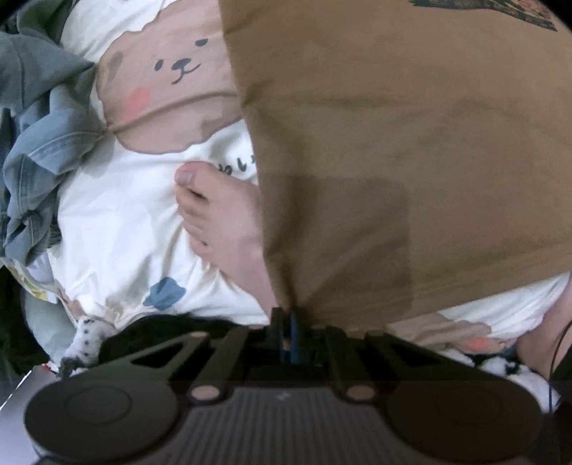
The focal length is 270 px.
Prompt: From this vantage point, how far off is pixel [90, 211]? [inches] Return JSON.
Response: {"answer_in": 8.4}

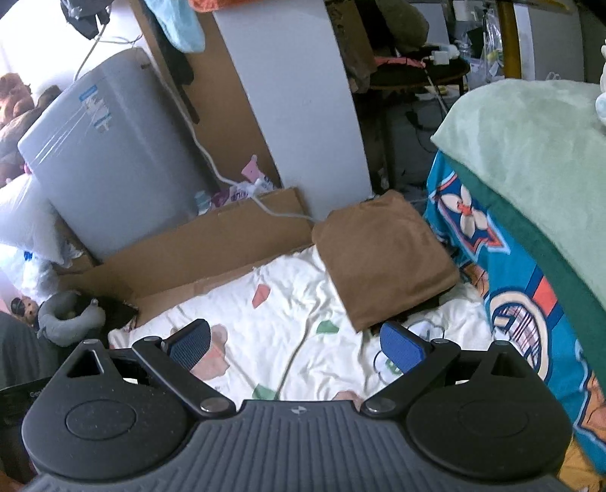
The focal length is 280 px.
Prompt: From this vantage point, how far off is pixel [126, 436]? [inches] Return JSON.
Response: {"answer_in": 1.6}

